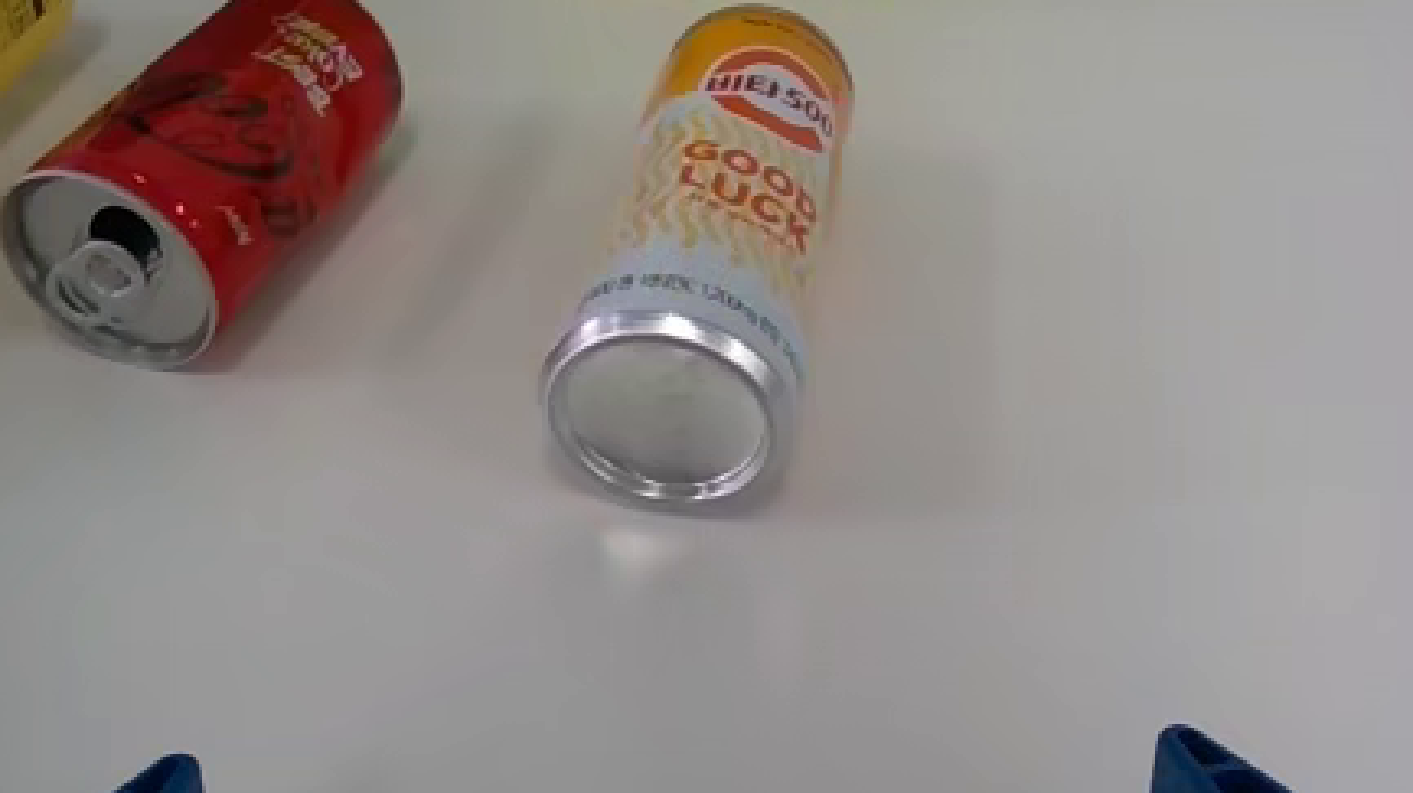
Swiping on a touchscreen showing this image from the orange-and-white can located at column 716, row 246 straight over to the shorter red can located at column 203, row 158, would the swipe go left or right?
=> left
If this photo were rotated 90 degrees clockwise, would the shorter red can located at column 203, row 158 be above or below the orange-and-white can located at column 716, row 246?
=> above
